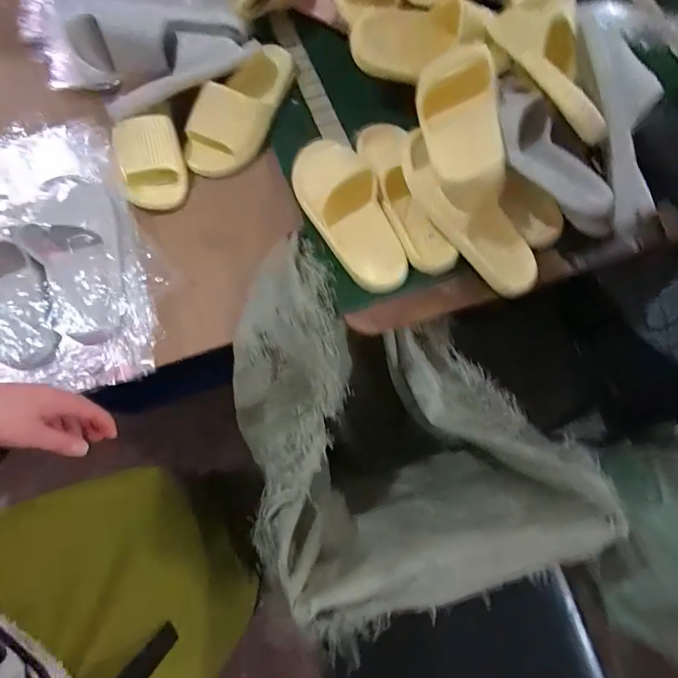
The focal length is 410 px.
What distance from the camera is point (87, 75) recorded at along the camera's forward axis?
0.720 metres

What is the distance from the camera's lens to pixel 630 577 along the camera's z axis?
41.15 inches

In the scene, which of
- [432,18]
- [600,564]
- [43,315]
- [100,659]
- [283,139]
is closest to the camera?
[100,659]

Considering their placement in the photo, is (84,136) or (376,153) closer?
(376,153)

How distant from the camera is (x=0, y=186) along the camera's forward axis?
64.5cm

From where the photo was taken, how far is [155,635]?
0.504m

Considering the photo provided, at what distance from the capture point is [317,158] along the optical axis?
64.9 centimetres

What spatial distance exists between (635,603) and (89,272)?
54.48 inches

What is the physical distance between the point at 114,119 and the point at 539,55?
0.651 metres

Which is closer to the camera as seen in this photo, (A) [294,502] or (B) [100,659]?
(B) [100,659]

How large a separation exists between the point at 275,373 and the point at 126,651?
387mm

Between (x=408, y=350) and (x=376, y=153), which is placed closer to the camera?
(x=376, y=153)

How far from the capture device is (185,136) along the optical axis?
0.699m

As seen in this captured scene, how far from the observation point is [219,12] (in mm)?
705

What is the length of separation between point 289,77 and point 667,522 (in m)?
1.301

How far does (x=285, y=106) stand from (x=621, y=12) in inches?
24.21

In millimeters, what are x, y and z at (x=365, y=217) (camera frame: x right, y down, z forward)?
(40, -179, 612)

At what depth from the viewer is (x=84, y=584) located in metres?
0.503

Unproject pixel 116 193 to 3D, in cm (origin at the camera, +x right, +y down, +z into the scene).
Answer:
(-34.3, -22.4, 63.9)

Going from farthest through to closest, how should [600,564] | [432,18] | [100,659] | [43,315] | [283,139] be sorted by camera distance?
1. [600,564]
2. [283,139]
3. [432,18]
4. [43,315]
5. [100,659]

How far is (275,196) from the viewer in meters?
0.741

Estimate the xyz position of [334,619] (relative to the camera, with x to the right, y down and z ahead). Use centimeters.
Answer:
(-0.6, 35.7, 52.7)

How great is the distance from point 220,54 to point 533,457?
788 millimetres
